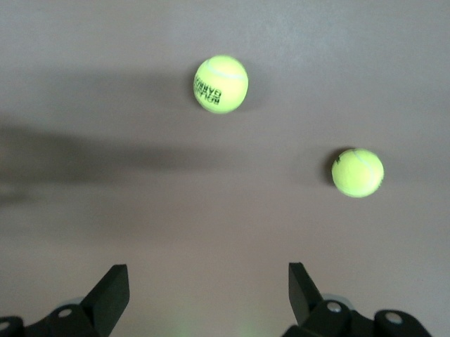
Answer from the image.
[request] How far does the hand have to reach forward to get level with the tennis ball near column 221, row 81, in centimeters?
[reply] 16.7
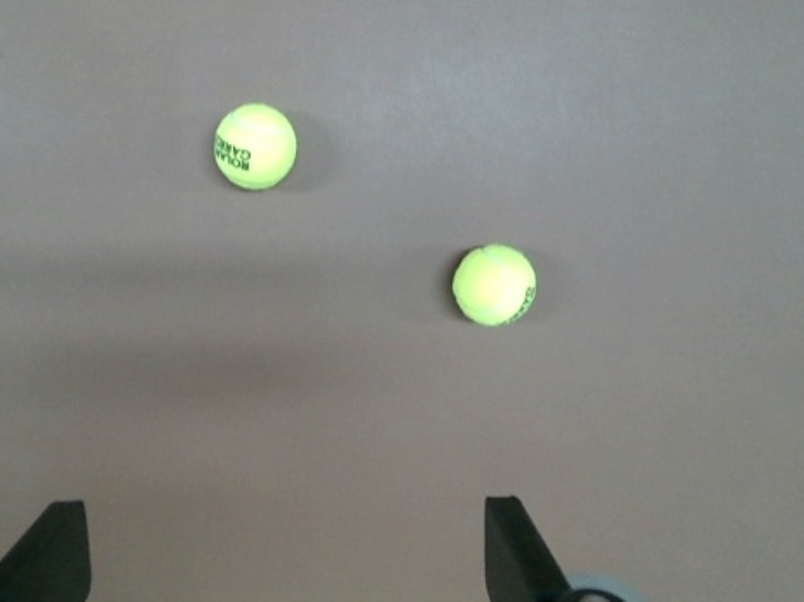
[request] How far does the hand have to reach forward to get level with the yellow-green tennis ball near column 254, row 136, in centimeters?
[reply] 38.1
